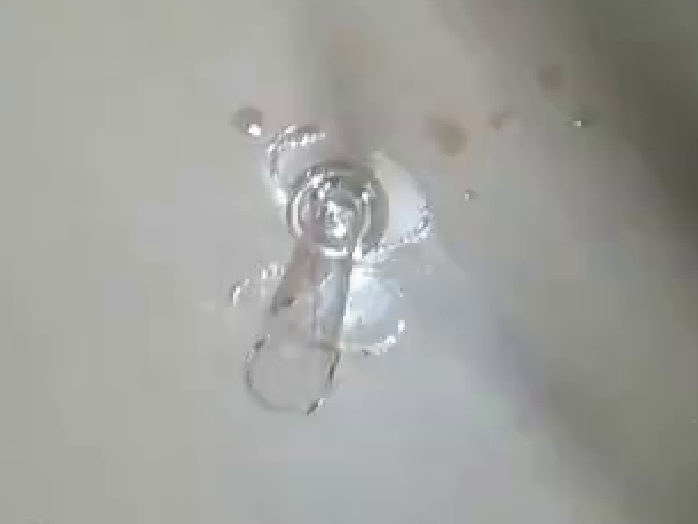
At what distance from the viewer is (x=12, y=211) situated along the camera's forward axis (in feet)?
1.764

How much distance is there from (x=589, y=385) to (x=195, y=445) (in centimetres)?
25.4

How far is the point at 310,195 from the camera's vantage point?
1.727 feet

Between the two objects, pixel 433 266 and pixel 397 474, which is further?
pixel 397 474

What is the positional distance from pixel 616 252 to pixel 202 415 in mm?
277

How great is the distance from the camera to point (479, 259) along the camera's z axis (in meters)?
0.533

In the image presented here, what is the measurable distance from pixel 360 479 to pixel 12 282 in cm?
25.2

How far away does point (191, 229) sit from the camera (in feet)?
1.758

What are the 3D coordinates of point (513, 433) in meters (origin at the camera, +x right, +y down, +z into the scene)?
(0.105, 0.109, 0.564)

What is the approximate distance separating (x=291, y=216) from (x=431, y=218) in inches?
3.26

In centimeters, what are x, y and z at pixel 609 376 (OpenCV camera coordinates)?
(16.2, 7.1, 55.0)

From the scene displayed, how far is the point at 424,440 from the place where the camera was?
0.569 meters

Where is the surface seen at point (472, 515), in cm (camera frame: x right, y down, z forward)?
(8.1, 16.7, 58.3)

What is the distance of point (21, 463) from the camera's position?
0.587 m

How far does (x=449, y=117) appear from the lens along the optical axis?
0.510 metres

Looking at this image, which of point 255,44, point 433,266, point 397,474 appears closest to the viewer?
point 255,44

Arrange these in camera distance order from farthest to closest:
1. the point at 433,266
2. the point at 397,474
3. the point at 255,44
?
1. the point at 397,474
2. the point at 433,266
3. the point at 255,44

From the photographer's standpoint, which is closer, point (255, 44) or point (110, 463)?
point (255, 44)

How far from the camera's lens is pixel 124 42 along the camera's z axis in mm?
506

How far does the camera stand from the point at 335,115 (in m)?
0.512

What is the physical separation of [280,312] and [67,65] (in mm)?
191

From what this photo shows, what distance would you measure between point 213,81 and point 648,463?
0.360m

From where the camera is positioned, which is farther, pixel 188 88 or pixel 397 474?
pixel 397 474
